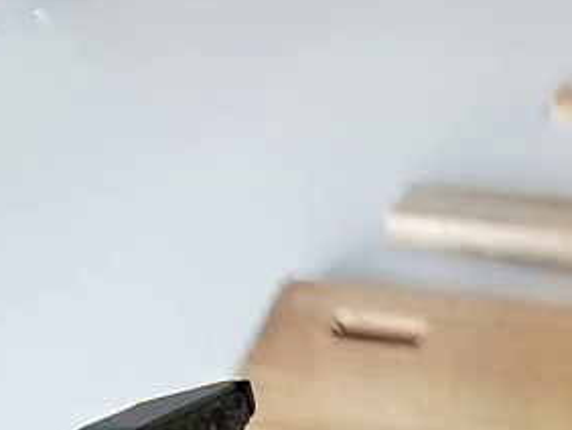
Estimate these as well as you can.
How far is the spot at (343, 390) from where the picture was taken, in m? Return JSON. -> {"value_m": 0.23}
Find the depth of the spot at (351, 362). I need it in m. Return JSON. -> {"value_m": 0.24}
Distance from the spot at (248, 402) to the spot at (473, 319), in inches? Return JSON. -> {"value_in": 7}
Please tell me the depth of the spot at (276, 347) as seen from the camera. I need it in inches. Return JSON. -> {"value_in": 10}
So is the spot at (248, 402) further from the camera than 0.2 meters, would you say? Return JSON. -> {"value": false}
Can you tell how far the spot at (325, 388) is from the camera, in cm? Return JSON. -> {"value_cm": 23}
